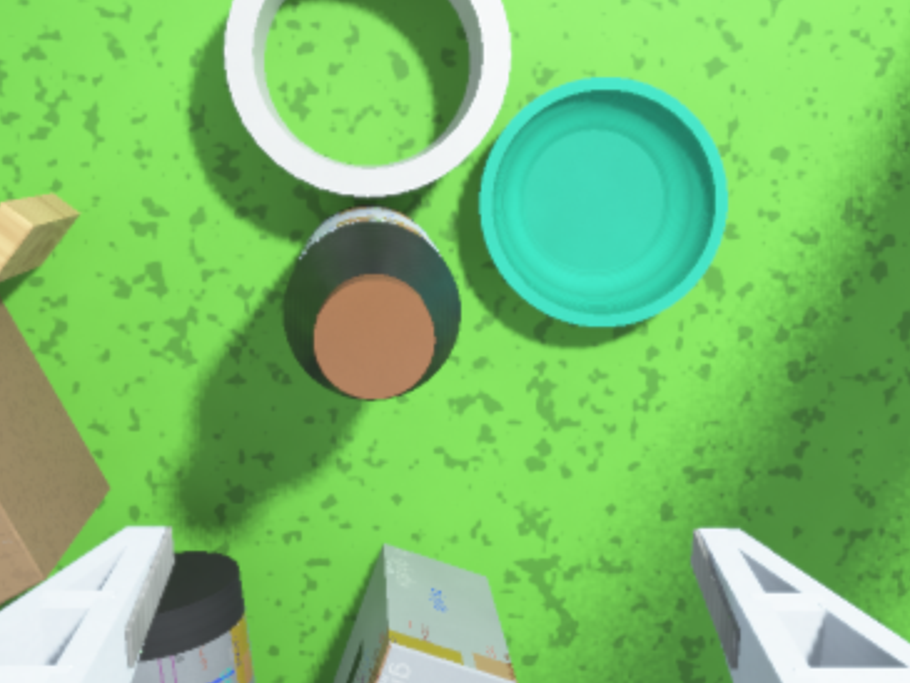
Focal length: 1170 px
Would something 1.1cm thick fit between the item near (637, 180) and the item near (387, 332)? Yes
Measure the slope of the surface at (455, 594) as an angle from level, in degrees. 90
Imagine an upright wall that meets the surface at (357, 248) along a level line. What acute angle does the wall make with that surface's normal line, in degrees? 67
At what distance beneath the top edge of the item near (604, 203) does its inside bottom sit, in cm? 1.9
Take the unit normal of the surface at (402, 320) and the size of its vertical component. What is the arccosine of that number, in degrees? 0
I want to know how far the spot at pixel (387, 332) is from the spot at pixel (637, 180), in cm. 17.5
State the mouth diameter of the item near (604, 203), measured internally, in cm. 8.0
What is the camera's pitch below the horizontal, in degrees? 79
